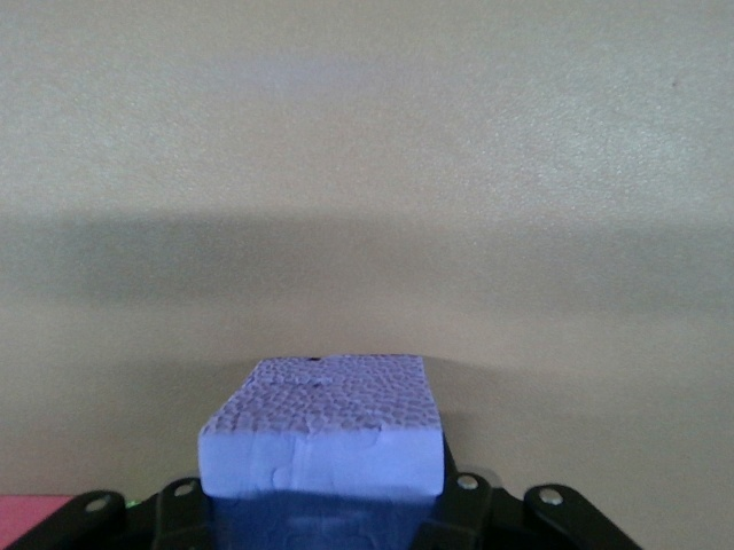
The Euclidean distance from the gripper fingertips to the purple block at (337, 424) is 0.066 m.
